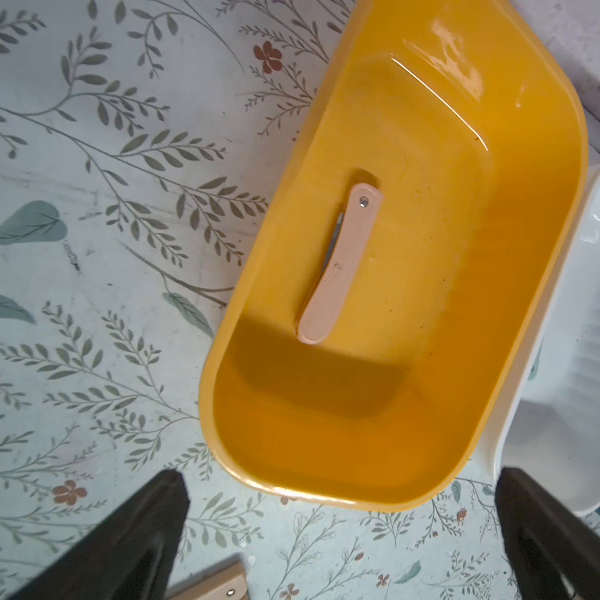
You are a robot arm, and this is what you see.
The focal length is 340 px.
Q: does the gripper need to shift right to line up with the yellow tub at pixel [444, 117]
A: Yes.
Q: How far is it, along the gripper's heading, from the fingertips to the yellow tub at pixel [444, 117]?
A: 0.18 m.
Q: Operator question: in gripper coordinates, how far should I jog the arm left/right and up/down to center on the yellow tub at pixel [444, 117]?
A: 0.06 m to the right, 0.09 m up.
